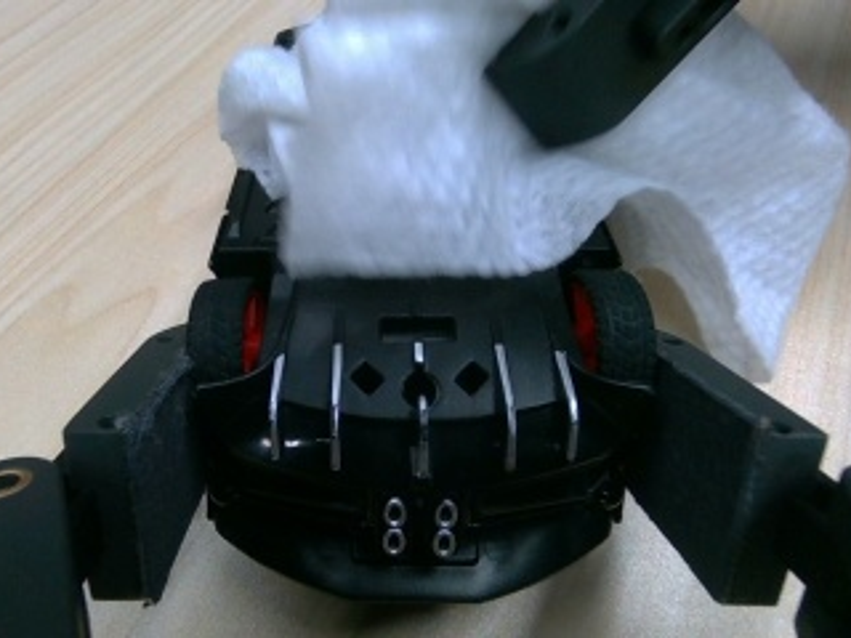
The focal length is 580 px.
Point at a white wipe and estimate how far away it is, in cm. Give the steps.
Position in the image: (434, 174)
Endpoints: (224, 76), (830, 218)
Size in the image = √((830 − 224)² + (218 − 76)²) = 622 px
Physical size ≈ 10.6 cm
Distance from the camera = focal length × physical size ÷ size in the image = 580 × 10.6 ÷ 622 = 9.9 cm
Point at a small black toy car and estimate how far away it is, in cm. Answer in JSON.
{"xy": [413, 400], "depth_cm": 7.2}
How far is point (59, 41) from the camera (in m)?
0.212
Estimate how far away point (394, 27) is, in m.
0.088
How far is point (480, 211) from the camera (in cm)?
9.2
